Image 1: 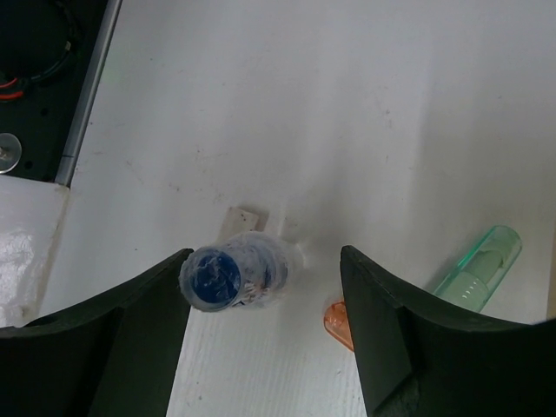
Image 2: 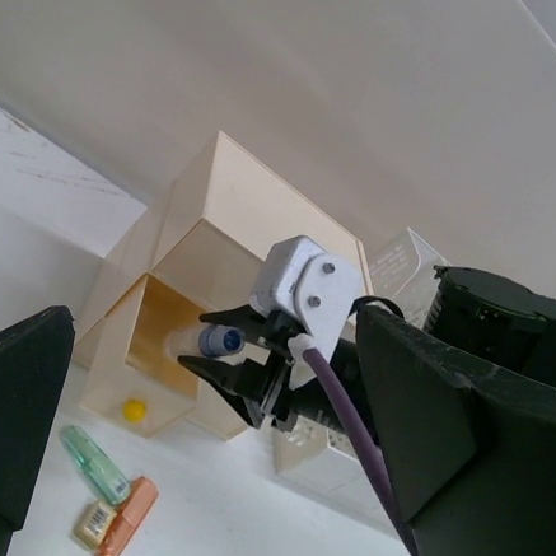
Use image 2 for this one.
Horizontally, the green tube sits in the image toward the left.
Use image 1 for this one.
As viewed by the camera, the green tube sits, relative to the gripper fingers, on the right.
